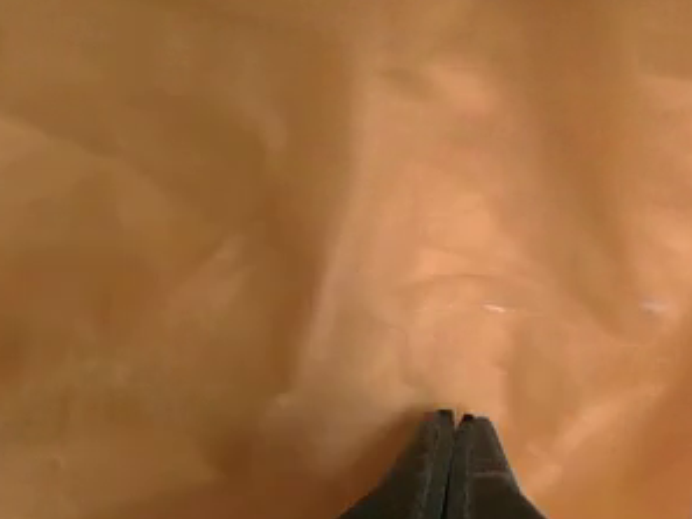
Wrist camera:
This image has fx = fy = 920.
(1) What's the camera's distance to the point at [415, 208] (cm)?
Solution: 16.1
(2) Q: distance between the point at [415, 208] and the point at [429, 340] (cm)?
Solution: 2.4
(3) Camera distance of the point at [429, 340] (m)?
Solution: 0.163
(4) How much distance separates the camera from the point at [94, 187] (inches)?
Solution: 6.1
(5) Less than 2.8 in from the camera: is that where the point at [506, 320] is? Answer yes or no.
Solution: No.
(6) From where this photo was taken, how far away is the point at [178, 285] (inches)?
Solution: 6.3
